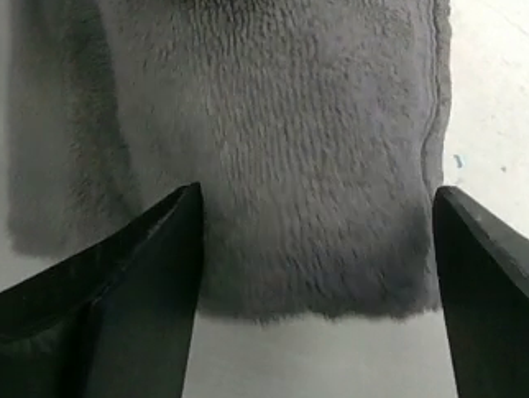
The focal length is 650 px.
How far must the jaws travel forward to reach the level of the grey towel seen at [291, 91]? Roughly is fine. Reply in plain English.
=> Measured along the approach axis, the fingertips are short of the grey towel by 11 millimetres.
Estimate the left/right move needed to align the gripper with the grey towel. Roughly is fine. Reply in plain English.
=> The left-right offset of the grey towel with respect to the end effector is 6 millimetres left.
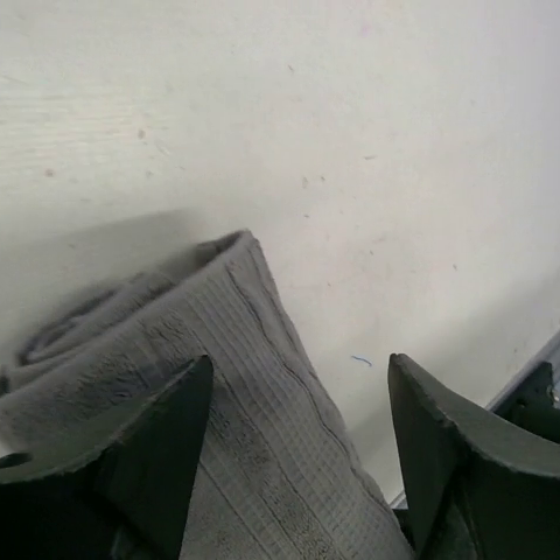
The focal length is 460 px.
Estimate the left/right move needed to align the gripper with the grey towel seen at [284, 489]. Roughly is fine. Reply in plain English.
=> The left-right offset of the grey towel with respect to the end effector is 8 millimetres left.
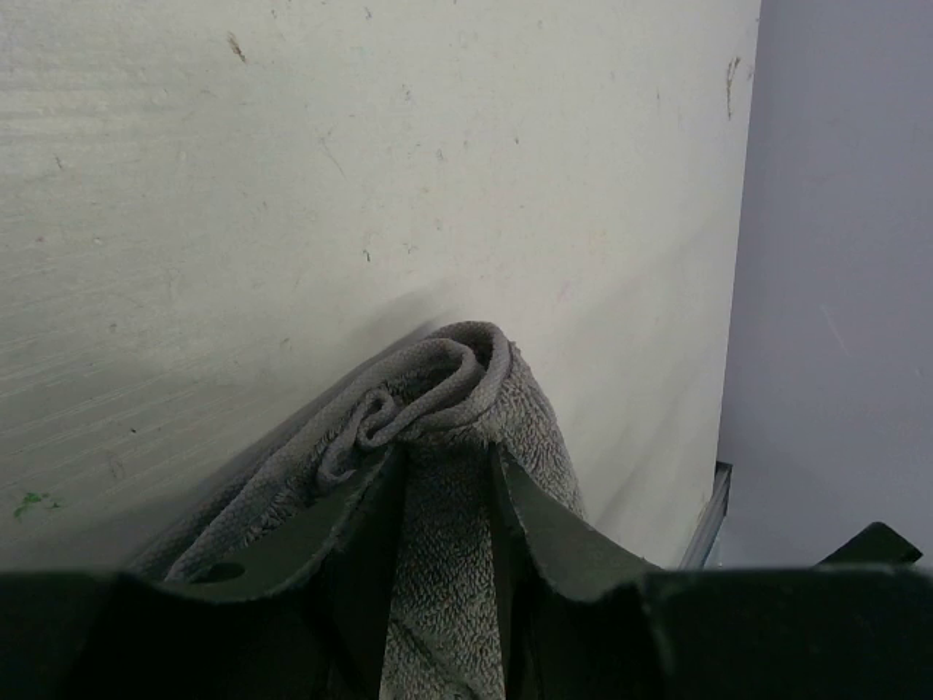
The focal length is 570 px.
Estimate the left/right move needed to align the gripper with the grey towel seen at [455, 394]. Roughly is fine. Reply in plain English.
=> The left-right offset of the grey towel with respect to the end effector is 3 millimetres right.
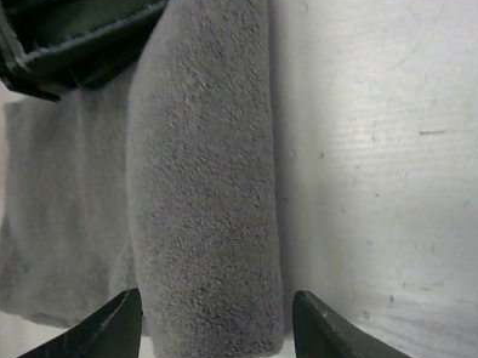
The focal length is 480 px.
Estimate the left/right move needed to align the gripper with the grey towel seen at [191, 126]. Roughly is fine. Reply in plain English.
=> The left-right offset of the grey towel seen at [191, 126] with respect to the end effector is 11 millimetres left.
